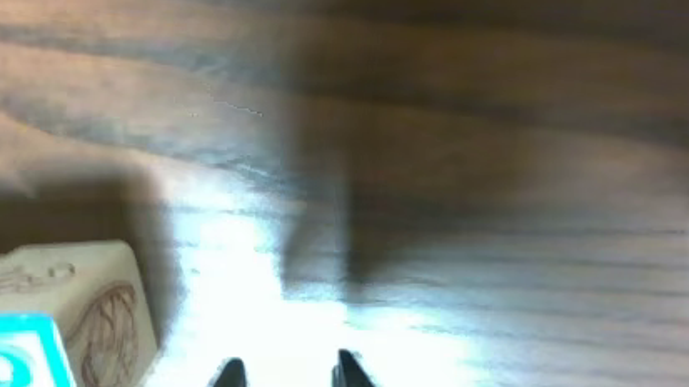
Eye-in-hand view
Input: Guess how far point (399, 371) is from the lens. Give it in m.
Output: 0.116 m
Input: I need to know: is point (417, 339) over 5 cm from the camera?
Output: yes
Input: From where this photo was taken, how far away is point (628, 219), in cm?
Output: 10.2 cm
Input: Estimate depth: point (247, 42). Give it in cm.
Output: 9.6 cm
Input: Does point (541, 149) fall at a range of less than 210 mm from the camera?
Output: yes
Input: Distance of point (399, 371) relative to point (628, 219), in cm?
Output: 5.2 cm
